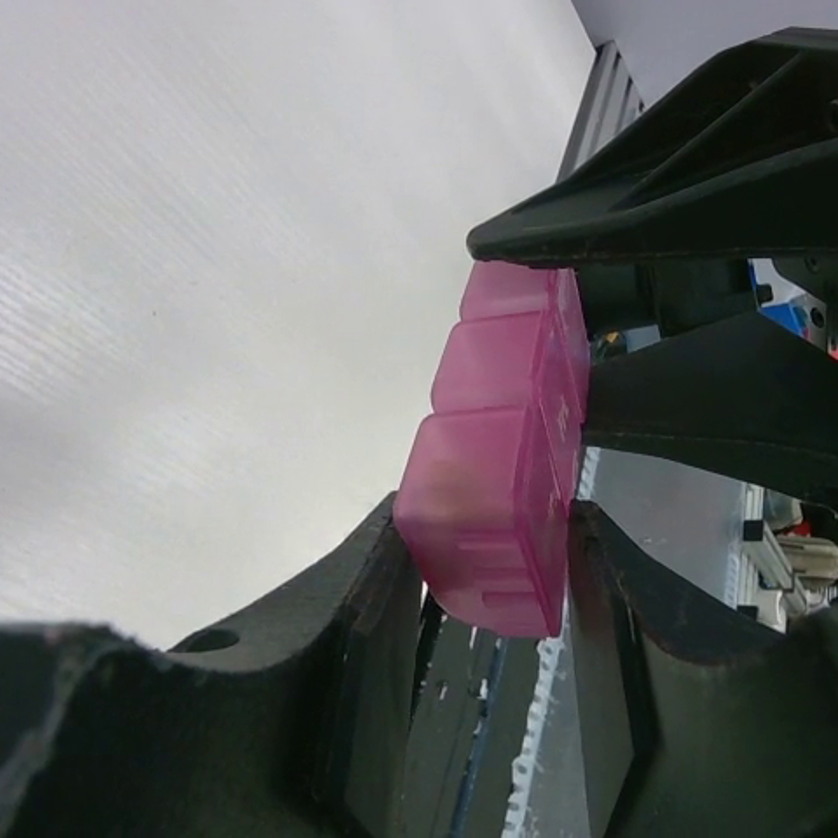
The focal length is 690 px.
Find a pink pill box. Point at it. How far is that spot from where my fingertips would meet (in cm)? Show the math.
Where the fingertips would meet: pixel (490, 506), depth ≈ 14.9 cm
Pink pill box: pixel (487, 489), depth ≈ 11.2 cm
Ahead = object depth - fingertip depth = 11.2 - 14.9 = -3.7 cm
Right of the fingertips ≈ 0.0 cm
Down from the fingertips ≈ -0.7 cm
Straight-line distance = sqrt(ahead^2 + right^2 + down^2) = sqrt((-3.7)^2 + 0.0^2 + (-0.7)^2) = 3.8 cm
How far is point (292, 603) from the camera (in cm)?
8.5
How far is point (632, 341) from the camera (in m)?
0.624
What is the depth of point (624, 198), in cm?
14.1
